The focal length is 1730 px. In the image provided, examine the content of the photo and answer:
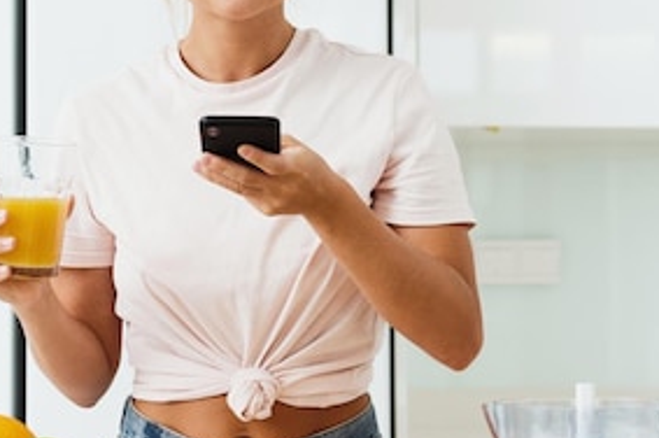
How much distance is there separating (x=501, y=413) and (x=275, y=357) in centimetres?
63

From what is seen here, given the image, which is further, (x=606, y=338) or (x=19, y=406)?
(x=606, y=338)

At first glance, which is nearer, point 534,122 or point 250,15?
point 250,15

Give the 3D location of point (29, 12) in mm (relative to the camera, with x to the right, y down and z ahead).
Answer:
(-473, -324, 2715)

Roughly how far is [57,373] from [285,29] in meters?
0.47

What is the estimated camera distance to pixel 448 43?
2949 mm

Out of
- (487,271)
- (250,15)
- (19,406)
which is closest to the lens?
(250,15)

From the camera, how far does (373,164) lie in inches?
74.8

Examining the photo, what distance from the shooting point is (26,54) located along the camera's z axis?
277cm

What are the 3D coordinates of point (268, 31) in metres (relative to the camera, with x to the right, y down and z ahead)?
(-0.07, -0.21, 1.96)

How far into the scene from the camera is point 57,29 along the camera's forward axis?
2.71m

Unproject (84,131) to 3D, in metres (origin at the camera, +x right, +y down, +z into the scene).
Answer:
(-0.28, -0.10, 1.96)

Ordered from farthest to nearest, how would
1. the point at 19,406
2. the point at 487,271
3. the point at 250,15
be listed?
the point at 487,271, the point at 19,406, the point at 250,15

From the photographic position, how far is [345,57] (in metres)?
1.98

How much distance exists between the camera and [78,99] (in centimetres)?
198

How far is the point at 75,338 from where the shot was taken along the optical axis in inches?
74.6

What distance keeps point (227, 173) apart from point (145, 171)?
0.48m

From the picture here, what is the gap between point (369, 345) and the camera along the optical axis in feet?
6.35

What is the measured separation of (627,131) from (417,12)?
0.45m

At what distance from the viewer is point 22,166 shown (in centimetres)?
146

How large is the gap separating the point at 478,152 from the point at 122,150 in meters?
1.50

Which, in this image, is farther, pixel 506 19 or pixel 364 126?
pixel 506 19

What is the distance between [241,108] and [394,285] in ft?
1.15
